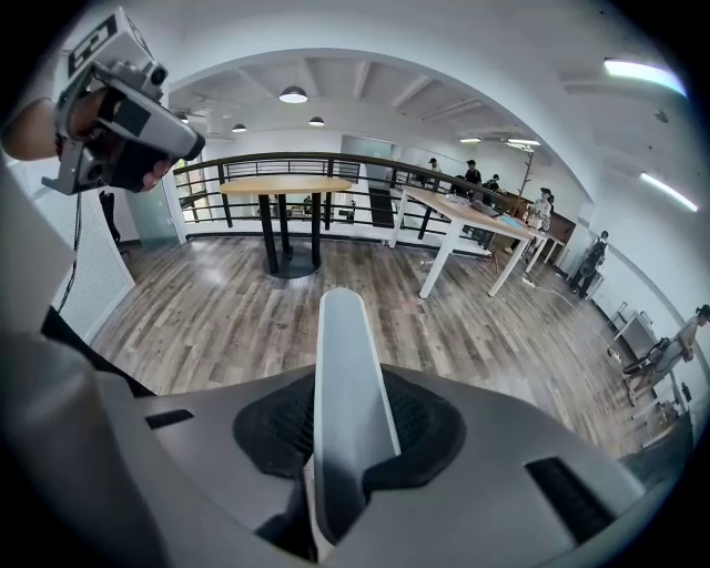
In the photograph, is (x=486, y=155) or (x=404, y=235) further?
(x=486, y=155)

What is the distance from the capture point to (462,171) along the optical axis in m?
5.727

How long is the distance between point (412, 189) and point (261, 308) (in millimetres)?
1797

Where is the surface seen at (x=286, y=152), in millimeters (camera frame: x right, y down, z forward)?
(-708, -1374, 1474)

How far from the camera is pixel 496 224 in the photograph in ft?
3.205

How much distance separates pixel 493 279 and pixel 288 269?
8.028 ft

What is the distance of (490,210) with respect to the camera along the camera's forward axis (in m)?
1.142

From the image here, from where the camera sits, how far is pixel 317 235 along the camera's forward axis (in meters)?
1.439

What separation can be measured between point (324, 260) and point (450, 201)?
4.279 ft

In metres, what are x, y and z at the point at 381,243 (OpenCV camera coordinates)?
(0.361, -0.480, 2.115)

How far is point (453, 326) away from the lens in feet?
3.809

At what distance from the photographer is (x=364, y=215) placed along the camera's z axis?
2426 mm

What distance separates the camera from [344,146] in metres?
5.690

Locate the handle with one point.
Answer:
(346, 398)

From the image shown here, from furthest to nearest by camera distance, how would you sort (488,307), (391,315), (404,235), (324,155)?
(404,235)
(324,155)
(488,307)
(391,315)

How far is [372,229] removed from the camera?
7.465 feet

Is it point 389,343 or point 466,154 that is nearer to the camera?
point 389,343

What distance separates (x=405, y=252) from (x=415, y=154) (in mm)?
5813
